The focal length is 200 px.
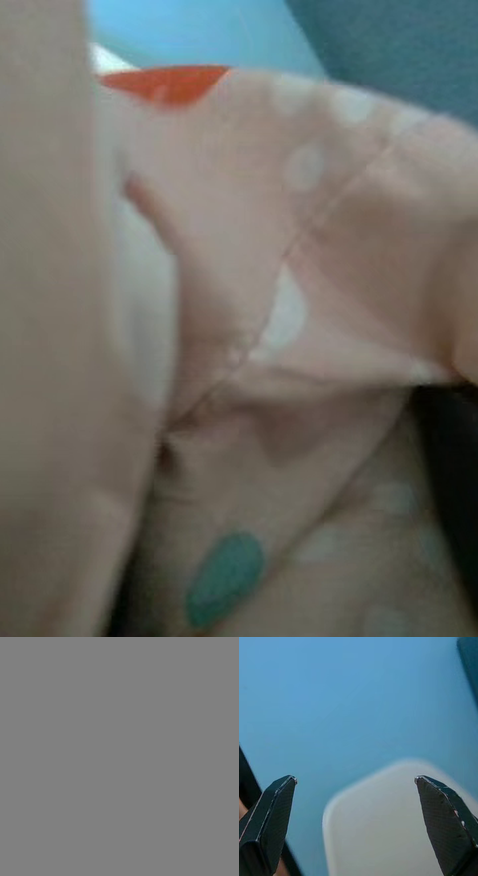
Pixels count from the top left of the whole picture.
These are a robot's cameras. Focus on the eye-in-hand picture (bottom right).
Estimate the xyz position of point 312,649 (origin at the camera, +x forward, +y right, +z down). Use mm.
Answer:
(345, -81, -185)

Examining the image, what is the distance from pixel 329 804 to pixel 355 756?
0.316ft

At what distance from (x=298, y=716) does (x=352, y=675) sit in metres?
0.119

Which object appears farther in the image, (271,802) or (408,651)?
(408,651)

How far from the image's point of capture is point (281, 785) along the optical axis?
89 millimetres

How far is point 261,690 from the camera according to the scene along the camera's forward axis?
1.103 ft

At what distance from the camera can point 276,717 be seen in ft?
1.118

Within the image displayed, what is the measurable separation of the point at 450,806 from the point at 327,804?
0.293 meters

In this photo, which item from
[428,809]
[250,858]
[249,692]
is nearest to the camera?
[250,858]

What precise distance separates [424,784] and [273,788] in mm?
73

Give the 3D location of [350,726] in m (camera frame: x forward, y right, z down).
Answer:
(0.363, -0.014, -0.054)

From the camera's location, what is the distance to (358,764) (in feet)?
1.199

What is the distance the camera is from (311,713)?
35.0cm

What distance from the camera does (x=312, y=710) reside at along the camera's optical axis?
35.0 centimetres

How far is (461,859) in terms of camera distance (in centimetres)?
7.5

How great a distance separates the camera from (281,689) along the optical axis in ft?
1.117

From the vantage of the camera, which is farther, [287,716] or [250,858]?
[287,716]
